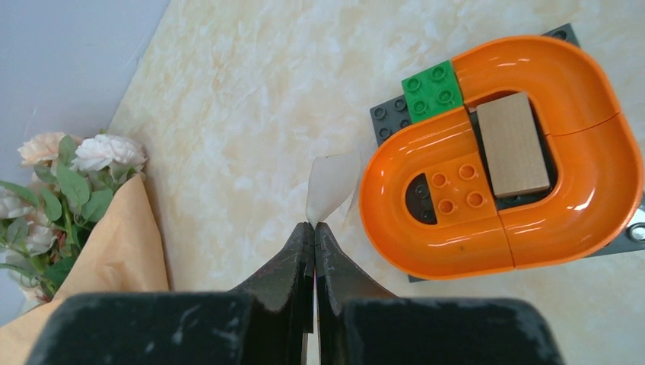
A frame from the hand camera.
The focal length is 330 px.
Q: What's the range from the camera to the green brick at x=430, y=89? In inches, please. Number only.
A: 8.0
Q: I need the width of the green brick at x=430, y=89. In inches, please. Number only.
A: 1.2
